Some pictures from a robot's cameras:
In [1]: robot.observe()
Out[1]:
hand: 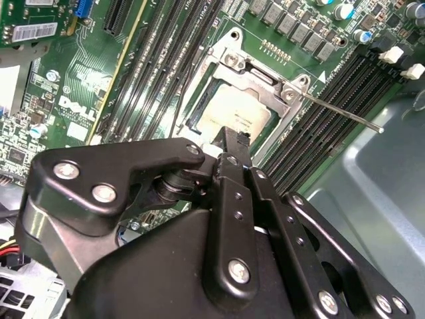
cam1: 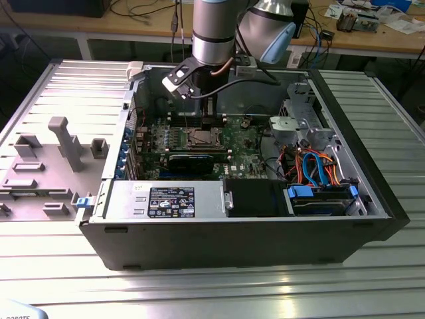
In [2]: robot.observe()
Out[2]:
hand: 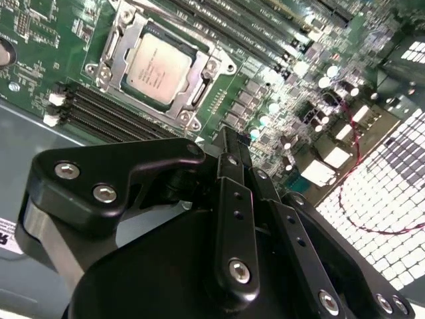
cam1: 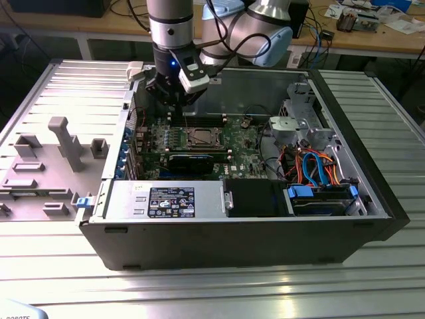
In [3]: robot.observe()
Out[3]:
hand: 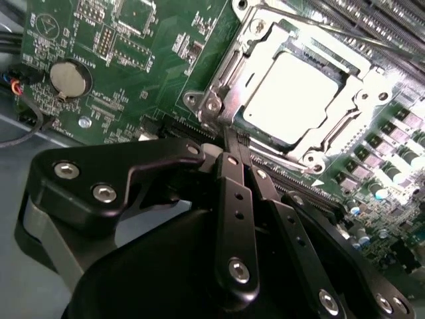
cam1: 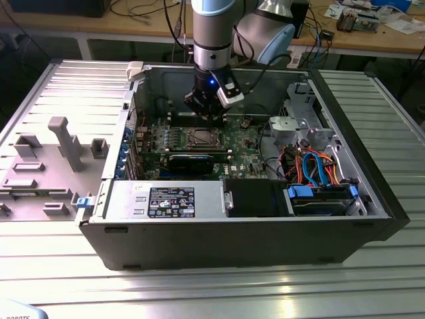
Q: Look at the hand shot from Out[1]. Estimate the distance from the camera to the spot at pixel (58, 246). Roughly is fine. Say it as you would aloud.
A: six centimetres
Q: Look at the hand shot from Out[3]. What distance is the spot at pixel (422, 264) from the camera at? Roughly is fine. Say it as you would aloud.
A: eighteen centimetres
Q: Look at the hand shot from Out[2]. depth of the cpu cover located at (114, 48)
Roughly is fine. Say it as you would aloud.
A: nineteen centimetres
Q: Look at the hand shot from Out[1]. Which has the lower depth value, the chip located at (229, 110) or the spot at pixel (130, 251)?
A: the spot at pixel (130, 251)
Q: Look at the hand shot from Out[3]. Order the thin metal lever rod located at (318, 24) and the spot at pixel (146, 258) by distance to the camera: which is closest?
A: the spot at pixel (146, 258)
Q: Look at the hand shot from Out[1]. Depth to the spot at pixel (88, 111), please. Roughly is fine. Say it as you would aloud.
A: nineteen centimetres
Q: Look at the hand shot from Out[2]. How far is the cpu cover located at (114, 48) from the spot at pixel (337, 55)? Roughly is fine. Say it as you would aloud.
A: sixteen centimetres
